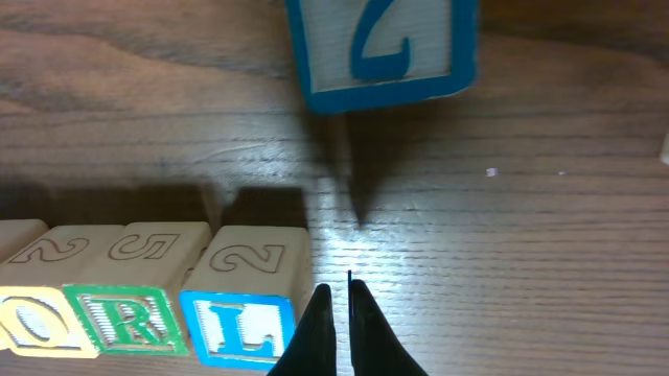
the spot at x=487, y=131 distance from lens	9 cm
estimated depth of the spot at x=128, y=217	12 cm
the spot at x=379, y=279 or the spot at x=589, y=163 in front	the spot at x=589, y=163
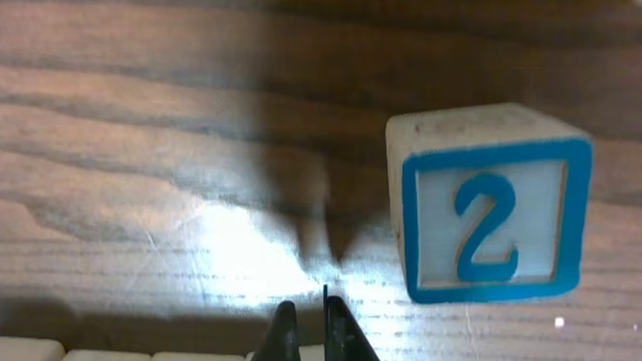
the spot at x=101, y=12 distance from lens	9 cm
estimated depth of the spot at x=121, y=8	9 cm
